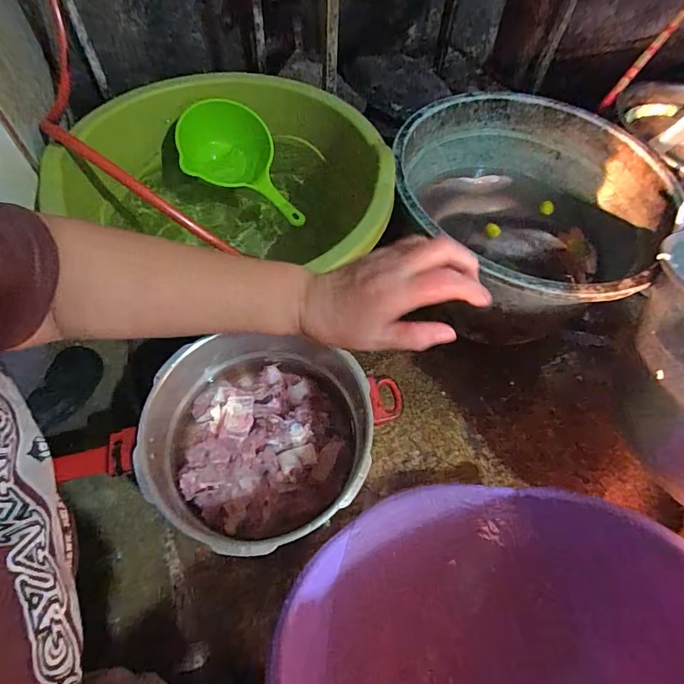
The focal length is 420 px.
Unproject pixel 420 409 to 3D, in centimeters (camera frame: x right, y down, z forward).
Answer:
(14.2, 11.8, 76.2)

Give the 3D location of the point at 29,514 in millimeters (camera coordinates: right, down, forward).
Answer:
(-170, 93, 238)

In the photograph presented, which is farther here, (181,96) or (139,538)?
(181,96)

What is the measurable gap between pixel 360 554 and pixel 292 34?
121.1 centimetres

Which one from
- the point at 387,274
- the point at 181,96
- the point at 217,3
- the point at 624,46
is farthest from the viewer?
the point at 624,46

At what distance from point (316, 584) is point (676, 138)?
104.4 cm

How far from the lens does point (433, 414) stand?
0.759 metres

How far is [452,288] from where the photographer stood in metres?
0.292

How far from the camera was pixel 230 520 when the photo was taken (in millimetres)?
610

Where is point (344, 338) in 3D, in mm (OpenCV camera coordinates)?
(2, -4, 326)

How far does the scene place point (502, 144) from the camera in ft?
2.795

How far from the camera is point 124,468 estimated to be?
532 millimetres

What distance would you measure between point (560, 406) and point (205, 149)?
826 mm

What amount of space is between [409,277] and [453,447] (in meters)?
0.509

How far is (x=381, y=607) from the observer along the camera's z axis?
0.547 m

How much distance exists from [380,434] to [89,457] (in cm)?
42.7

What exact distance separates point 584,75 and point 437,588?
1.900 meters

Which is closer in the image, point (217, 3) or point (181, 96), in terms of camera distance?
point (181, 96)

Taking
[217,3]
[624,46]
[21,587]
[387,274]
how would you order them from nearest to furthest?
1. [21,587]
2. [387,274]
3. [217,3]
4. [624,46]

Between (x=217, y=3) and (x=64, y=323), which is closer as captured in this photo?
(x=64, y=323)

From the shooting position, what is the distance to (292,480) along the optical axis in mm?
628

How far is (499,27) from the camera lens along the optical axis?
118.1 cm

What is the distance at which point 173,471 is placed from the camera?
0.623 m
